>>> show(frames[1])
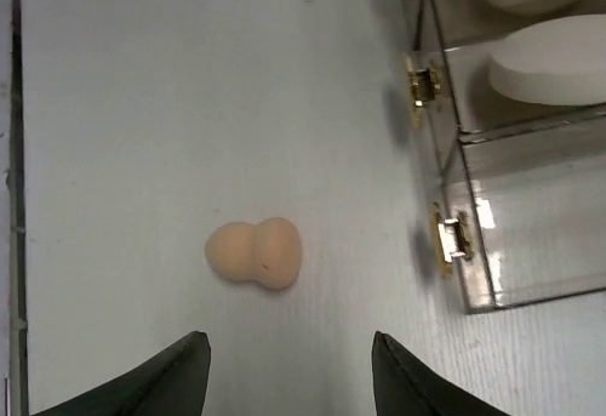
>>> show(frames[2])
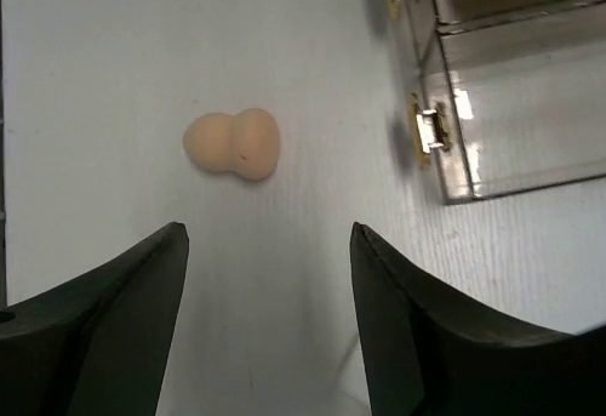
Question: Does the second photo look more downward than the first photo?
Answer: Yes.

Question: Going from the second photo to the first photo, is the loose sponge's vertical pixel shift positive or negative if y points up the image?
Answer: Negative.

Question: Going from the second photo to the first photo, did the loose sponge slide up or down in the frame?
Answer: Down.

